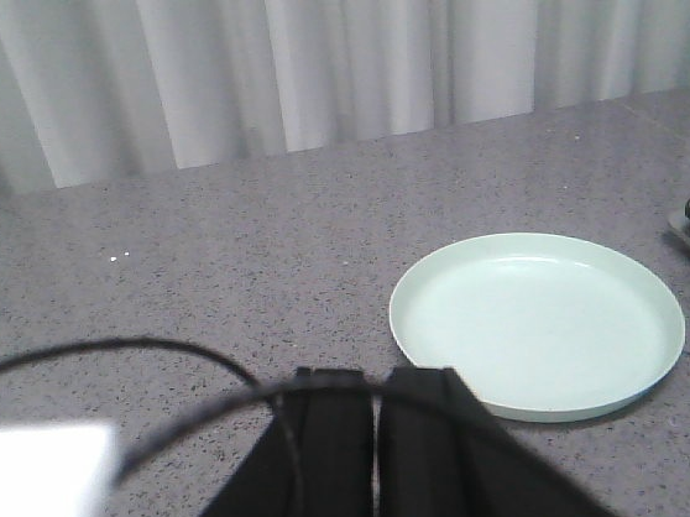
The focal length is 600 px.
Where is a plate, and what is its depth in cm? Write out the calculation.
Pixel: (554, 327)
Edges: (391, 327), (684, 327)
Span in the image = 684 − 391 = 293 px
True span ≈ 17.8 cm
Distance = focal length × true span / span in the image = 600 × 17.8 / 293 = 36.5 cm
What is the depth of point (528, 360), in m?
0.380
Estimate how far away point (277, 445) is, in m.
0.086
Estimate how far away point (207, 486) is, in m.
0.327
